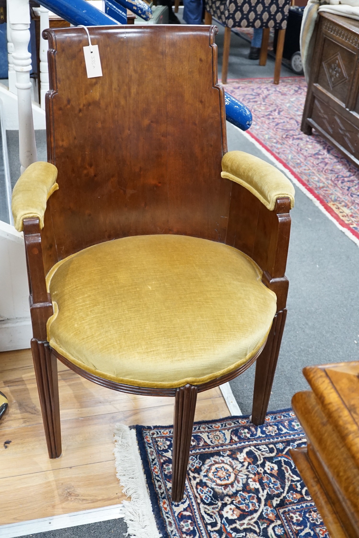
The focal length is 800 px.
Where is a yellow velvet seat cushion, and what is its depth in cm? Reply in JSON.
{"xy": [159, 309], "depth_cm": 176.2}
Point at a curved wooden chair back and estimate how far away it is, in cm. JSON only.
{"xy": [135, 137], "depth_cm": 200.4}
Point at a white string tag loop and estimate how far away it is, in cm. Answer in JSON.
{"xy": [91, 58], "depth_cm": 190.0}
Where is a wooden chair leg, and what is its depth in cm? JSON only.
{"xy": [48, 394], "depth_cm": 189.5}
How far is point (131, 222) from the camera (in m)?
2.089
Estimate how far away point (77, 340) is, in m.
1.716
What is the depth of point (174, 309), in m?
1.765
